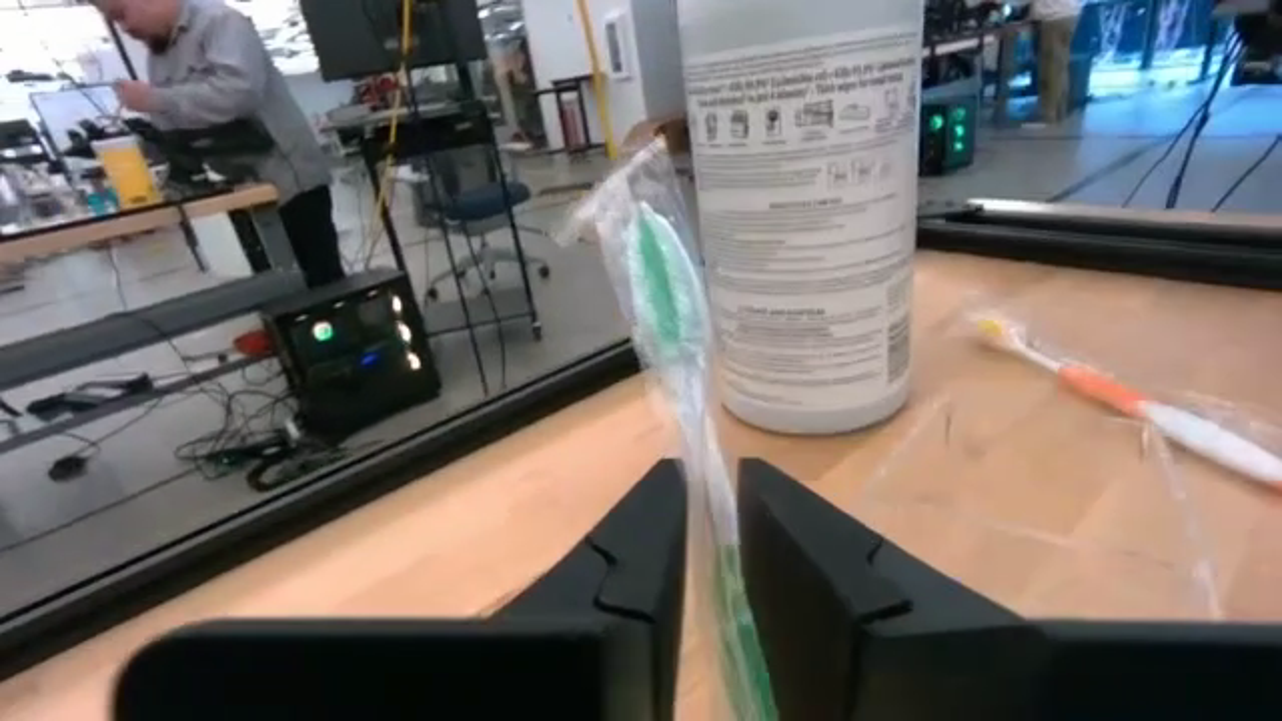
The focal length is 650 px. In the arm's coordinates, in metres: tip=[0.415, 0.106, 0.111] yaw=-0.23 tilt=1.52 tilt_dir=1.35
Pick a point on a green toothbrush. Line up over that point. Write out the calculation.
Green toothbrush: at (662, 271)
Spot straight below the gripper: (706, 479)
Error right in the image ≈ -0.004 m
Error up in the image ≈ 0.018 m
Image right, in the arm's axes = (cos(yaw), sin(yaw)) = (cos(-0.23), sin(-0.23)) = (0.974, -0.228)
Image up, in the arm's axes = (-sin(yaw), cos(yaw)) = (0.228, 0.974)
Move = error right × image right + error up × image up = -0.004 × (0.974, -0.228) + 0.018 × (0.228, 0.974) = (0.000, 0.018) m
Goal = tip + move = (0.415, 0.106) + (0.000, 0.018) = (0.415, 0.124) m
Length of the move = √(0.000² + 0.018²) = 0.018 m
Already lined up (within 0.02 m)? 0.018 < 0.02, so yes
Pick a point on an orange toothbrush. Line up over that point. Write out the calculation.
Orange toothbrush: at (1122, 397)
Spot straight below the gripper: (706, 479)
Error right in the image ≈ 0.212 m
Error up in the image ≈ 0.189 m
Image right, in the arm's axes = (cos(yaw), sin(yaw)) = (cos(-0.23), sin(-0.23)) = (0.974, -0.228)
Image up, in the arm's axes = (-sin(yaw), cos(yaw)) = (0.228, 0.974)
Move = error right × image right + error up × image up = 0.212 × (0.974, -0.228) + 0.189 × (0.228, 0.974) = (0.250, 0.136) m
Goal = tip + move = (0.415, 0.106) + (0.250, 0.136) = (0.665, 0.242) m
Length of the move = √(0.250² + 0.136²) = 0.285 m
Already lined up (within 0.02 m)? 0.285 ≥ 0.02, so no
